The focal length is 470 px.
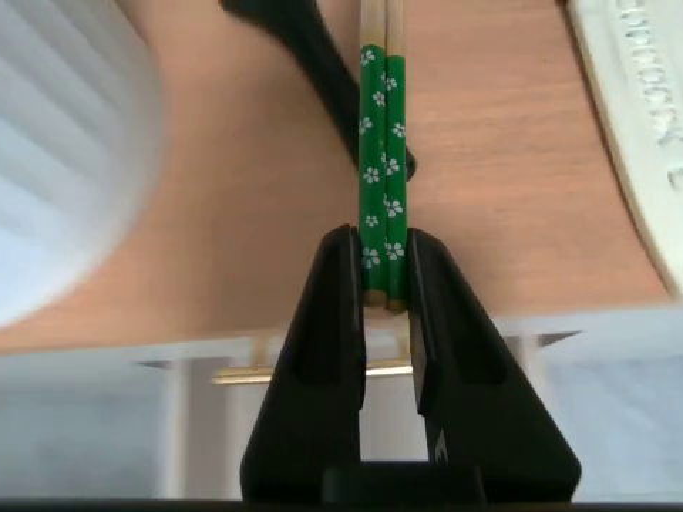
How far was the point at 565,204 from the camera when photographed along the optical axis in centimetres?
18.4

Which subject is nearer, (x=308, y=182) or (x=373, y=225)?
(x=373, y=225)

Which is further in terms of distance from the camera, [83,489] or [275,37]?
[83,489]

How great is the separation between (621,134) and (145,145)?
196 mm

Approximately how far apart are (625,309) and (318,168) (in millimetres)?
132

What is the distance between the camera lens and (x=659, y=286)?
0.554ft

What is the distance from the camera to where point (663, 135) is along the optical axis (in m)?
0.178

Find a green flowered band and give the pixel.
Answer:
[379,157]

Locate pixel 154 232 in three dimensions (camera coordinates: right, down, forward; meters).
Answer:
(-0.080, -0.010, 0.200)

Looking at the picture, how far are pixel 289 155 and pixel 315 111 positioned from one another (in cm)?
2.4

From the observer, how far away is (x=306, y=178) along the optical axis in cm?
20.0

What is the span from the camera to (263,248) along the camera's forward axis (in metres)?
0.192

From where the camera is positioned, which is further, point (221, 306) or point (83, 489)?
point (83, 489)

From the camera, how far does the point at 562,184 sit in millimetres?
187

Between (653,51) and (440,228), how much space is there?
0.387ft

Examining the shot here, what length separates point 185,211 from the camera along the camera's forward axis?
0.201 metres

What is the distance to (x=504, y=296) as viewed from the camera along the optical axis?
174mm

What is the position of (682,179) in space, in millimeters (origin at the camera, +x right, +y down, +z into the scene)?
(127, -29, 171)
